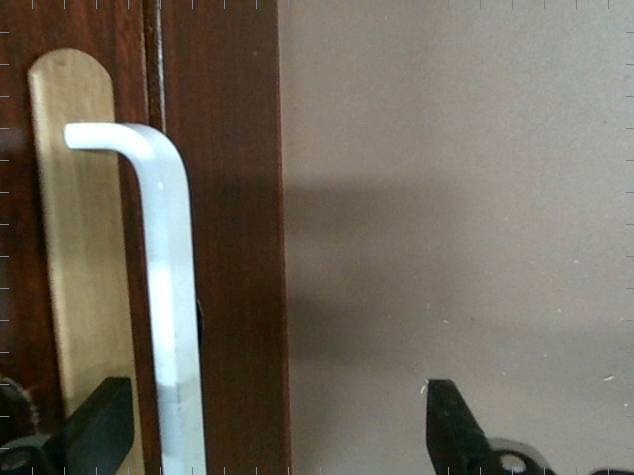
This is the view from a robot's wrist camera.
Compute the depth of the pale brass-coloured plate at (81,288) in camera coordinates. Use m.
0.15 metres

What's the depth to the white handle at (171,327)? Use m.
0.14 metres

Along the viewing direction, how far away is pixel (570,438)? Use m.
0.26 metres

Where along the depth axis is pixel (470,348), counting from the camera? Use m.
0.27 metres

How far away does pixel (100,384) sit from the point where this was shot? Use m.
0.14 metres

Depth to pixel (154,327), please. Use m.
0.14 metres

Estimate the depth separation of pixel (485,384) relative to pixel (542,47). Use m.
0.04 metres

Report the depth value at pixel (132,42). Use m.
0.16 metres

